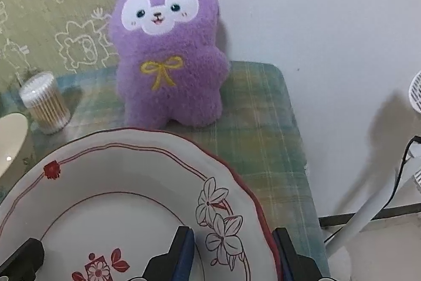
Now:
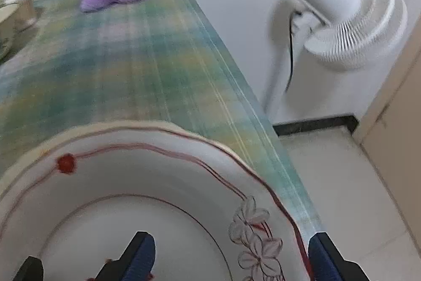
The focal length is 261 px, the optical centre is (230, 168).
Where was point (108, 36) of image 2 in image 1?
hidden
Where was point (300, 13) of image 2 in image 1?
out of view
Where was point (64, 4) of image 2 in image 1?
[108, 91]
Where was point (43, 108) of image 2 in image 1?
out of view
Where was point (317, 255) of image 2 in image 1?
on the gripper
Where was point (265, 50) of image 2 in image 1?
[361, 150]
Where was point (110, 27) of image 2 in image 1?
hidden
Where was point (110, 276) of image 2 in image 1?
on the gripper
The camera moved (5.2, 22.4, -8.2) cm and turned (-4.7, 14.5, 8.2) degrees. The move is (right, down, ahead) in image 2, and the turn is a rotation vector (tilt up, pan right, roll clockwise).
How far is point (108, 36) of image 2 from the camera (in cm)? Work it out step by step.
In image 1: hidden, so can't triangulate
Depth by eye ≈ 28.8 cm
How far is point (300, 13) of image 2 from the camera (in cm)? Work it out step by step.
In image 1: out of view, so can't triangulate
Depth by eye ≈ 48.7 cm
